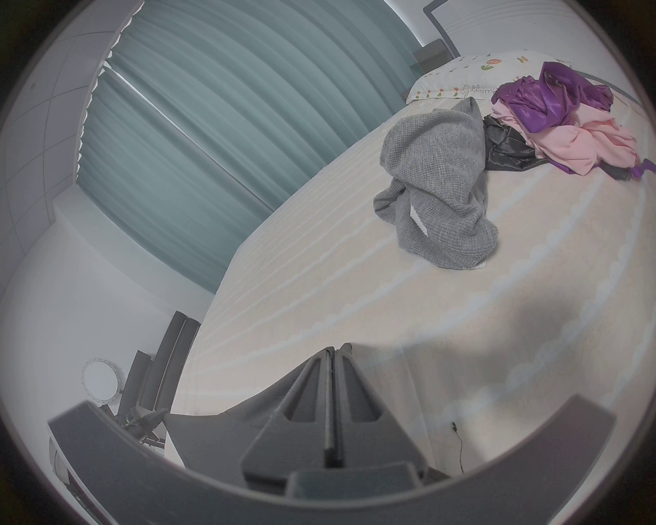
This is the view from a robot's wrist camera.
pixel [419, 258] depth from viewpoint:
8.2 inches
pixel [191, 180]/pixel [283, 215] farther from lens:
Pixel [191, 180]
pixel [446, 305] or pixel [301, 123] farther away:
Pixel [301, 123]
pixel [281, 184] depth estimate:
51.3 inches
pixel [316, 167] observed depth:
48.6 inches
